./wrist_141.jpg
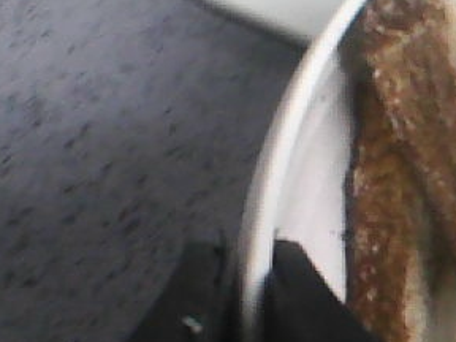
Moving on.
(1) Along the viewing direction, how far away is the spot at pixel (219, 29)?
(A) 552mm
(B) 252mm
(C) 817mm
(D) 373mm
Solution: (B) 252mm
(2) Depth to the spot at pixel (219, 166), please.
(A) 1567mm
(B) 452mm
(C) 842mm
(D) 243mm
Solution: (D) 243mm
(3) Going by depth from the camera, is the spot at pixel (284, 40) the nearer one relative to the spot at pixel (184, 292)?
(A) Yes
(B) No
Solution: (B) No
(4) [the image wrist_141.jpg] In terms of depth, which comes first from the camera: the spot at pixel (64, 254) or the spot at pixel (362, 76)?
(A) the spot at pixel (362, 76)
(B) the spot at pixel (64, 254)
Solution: (A) the spot at pixel (362, 76)
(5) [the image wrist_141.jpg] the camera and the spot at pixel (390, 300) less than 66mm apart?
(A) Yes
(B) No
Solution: (B) No
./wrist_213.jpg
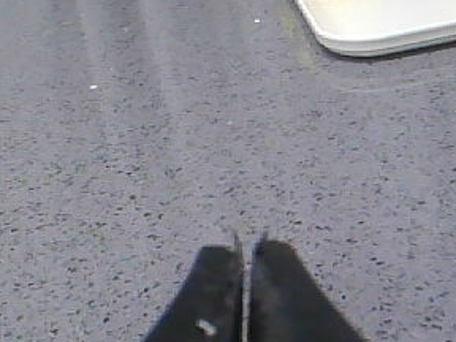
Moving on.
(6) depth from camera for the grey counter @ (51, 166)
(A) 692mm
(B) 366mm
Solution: (B) 366mm
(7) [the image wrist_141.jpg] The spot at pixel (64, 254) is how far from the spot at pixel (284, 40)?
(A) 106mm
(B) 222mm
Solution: (A) 106mm
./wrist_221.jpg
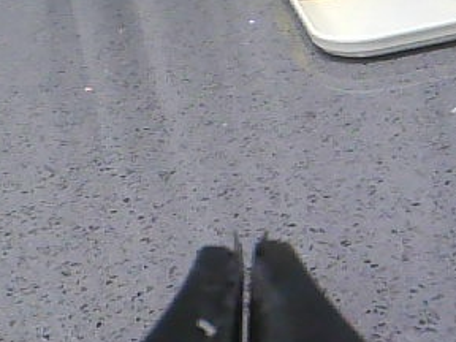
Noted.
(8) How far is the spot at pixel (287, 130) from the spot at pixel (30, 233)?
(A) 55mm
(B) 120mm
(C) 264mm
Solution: (B) 120mm
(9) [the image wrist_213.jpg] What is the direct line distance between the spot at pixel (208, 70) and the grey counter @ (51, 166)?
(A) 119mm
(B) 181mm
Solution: (A) 119mm
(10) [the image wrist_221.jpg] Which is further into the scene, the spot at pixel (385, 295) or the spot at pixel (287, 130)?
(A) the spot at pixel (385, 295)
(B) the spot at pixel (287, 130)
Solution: (B) the spot at pixel (287, 130)
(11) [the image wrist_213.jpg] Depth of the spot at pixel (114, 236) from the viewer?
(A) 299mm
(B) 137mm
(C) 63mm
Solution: (A) 299mm
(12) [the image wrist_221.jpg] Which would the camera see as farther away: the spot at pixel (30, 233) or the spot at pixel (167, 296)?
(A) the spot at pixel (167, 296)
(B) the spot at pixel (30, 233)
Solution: (B) the spot at pixel (30, 233)
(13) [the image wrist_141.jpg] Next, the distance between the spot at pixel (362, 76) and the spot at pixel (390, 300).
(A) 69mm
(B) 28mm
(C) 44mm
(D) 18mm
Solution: (C) 44mm
